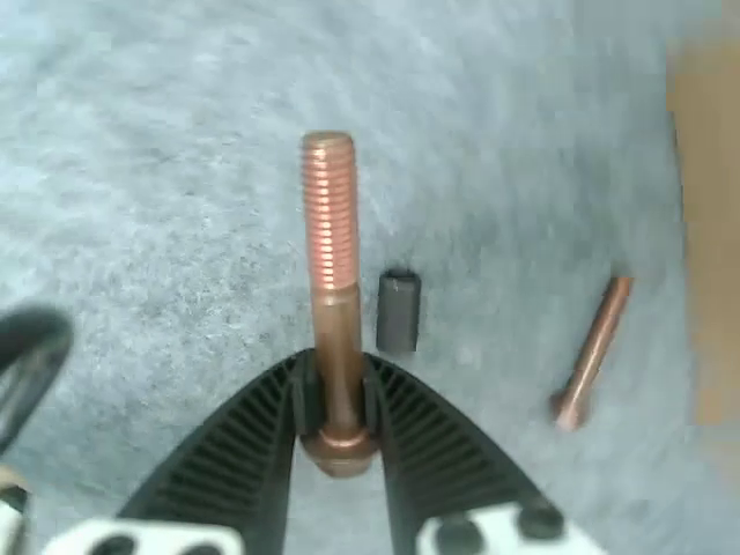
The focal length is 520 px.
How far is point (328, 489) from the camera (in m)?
0.264
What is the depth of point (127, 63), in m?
0.184
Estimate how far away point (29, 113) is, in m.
0.185
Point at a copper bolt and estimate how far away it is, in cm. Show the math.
Position in the image: (569, 404)
Endpoints: (561, 427), (613, 278)
Apparent size = √((613 − 561)² + (427 − 278)²) = 158 px
Real size ≈ 7.6 cm
Distance from the camera = focal length × real size / apparent size = 520 × 7.6 / 158 = 25.0 cm
